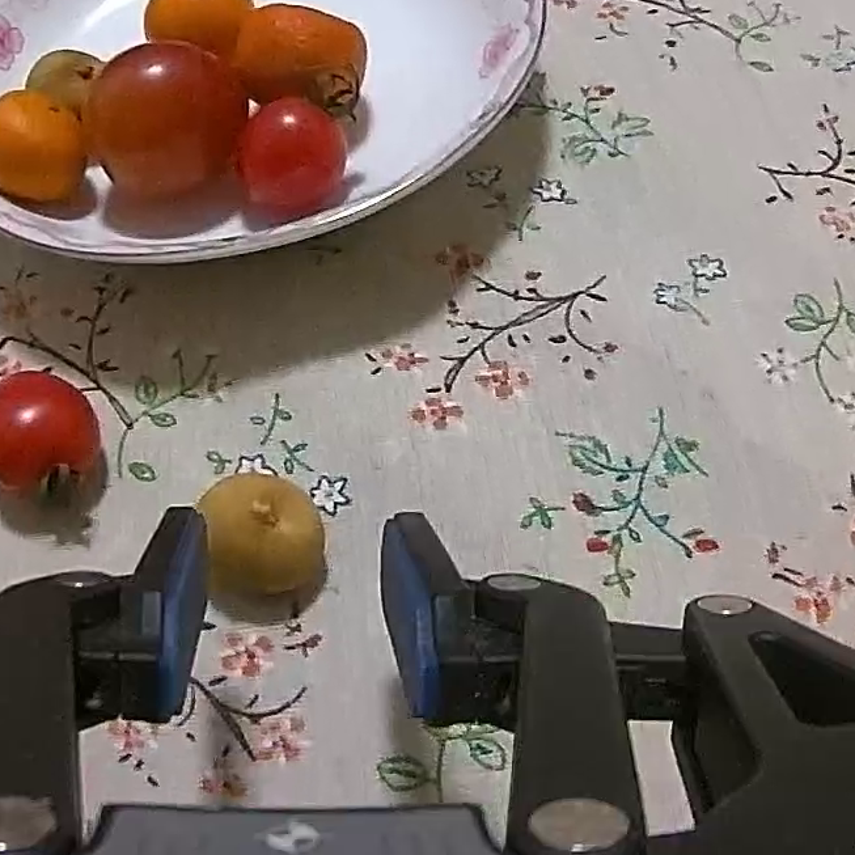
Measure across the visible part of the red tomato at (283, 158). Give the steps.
Physical span ≈ 2.7 cm
Opposite edges: (237, 158), (346, 158)
Apparent span = 346 − 237 = 109 px
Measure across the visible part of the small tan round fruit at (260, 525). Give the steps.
Physical span ≈ 2.5 cm
Opposite edges: (260, 474), (260, 595)
Apparent span = 595 − 474 = 121 px
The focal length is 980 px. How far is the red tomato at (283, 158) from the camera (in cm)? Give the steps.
Distance = focal length × physical span ÷ apparent span = 980 × 2.7 ÷ 109 = 24.3 cm
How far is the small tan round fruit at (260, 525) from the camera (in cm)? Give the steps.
Distance = focal length × physical span ÷ apparent span = 980 × 2.5 ÷ 121 = 20.2 cm
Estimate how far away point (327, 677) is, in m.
0.189
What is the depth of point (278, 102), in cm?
24.0
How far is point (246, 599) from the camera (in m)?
0.202
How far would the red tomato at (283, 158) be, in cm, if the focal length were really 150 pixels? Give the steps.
Distance = focal length × physical span ÷ apparent span = 150 × 2.7 ÷ 109 = 3.7 cm
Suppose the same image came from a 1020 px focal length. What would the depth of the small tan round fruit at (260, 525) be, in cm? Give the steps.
Distance = focal length × physical span ÷ apparent span = 1020 × 2.5 ÷ 121 = 21.1 cm
